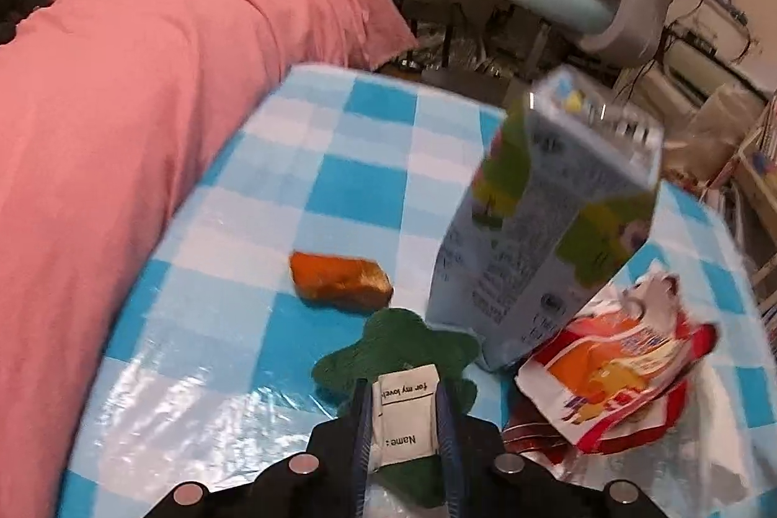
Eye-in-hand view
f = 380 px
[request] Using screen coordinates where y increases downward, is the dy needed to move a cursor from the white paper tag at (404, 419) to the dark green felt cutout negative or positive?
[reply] Negative
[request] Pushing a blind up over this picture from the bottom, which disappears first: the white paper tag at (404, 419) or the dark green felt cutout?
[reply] The white paper tag
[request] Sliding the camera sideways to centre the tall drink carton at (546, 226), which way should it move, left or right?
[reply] Right
